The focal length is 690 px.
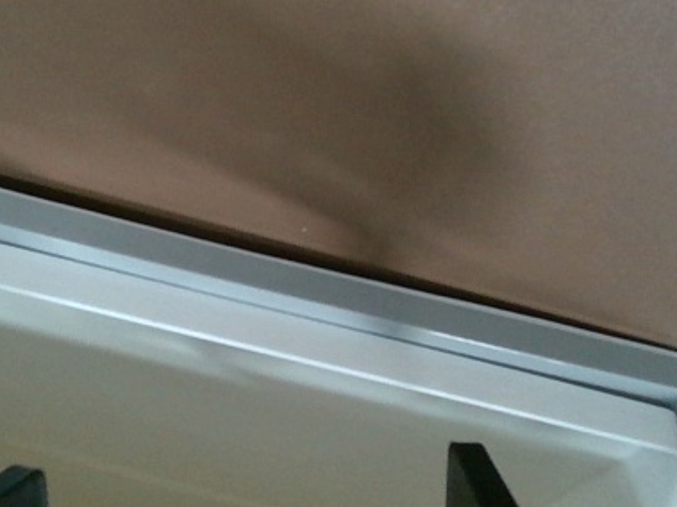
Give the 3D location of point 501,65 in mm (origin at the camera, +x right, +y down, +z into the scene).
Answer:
(30, -35, 128)

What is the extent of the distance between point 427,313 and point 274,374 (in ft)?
0.146

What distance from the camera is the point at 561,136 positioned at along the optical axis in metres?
0.140

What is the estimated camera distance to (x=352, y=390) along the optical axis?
0.618 feet

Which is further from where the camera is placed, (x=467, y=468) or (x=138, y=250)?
(x=138, y=250)

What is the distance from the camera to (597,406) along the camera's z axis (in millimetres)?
182

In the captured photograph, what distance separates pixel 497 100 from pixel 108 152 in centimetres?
9.1

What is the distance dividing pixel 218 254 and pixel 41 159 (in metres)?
0.051

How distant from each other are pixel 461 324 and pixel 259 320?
51 mm

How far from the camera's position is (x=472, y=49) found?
127 millimetres

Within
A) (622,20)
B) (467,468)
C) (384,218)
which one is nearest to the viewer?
(622,20)

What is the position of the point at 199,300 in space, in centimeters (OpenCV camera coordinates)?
(-3.5, 1.2, 17.3)

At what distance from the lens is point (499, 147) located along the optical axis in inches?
5.69

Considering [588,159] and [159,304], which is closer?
[588,159]

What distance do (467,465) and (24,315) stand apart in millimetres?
119

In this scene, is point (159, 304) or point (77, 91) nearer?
point (77, 91)

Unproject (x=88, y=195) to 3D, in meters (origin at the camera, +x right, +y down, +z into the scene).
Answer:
(-0.066, -0.015, 0.177)

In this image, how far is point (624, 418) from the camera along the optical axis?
18.2 cm

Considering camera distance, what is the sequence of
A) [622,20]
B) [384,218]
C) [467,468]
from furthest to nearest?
[384,218] → [467,468] → [622,20]

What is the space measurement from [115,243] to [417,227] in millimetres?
76

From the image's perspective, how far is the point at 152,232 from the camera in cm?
17.7

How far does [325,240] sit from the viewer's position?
0.581 feet

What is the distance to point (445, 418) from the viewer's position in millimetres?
191
